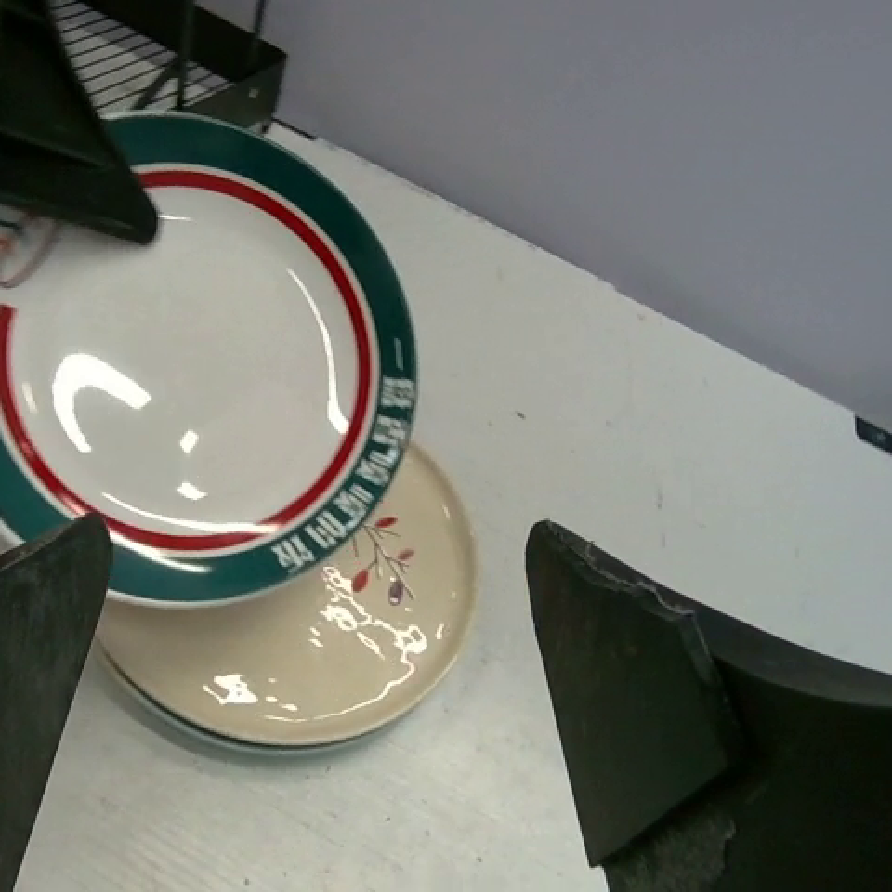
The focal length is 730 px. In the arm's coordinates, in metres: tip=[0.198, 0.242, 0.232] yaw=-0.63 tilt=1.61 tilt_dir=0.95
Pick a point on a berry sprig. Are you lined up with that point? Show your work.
Berry sprig: at (385, 556)
Spot straight below the gripper: (201, 822)
Offset right in the image ≈ 0.078 m
Offset up in the image ≈ 0.134 m
Image right, in the arm's axes = (cos(yaw), sin(yaw)) = (cos(-0.63), sin(-0.63)) = (0.808, -0.589)
Image up, in the arm's axes = (-sin(yaw), cos(yaw)) = (0.589, 0.808)
Move = offset right × image right + offset up × image up = 0.078 × (0.808, -0.589) + 0.134 × (0.589, 0.808) = (0.142, 0.062) m
New position = tip + move = (0.198, 0.242) + (0.142, 0.062) = (0.340, 0.304) m
Length of the move = √(0.142² + 0.062²) = 0.155 m
Lined up (within 0.02 m)? 0.155 ≥ 0.02, so no
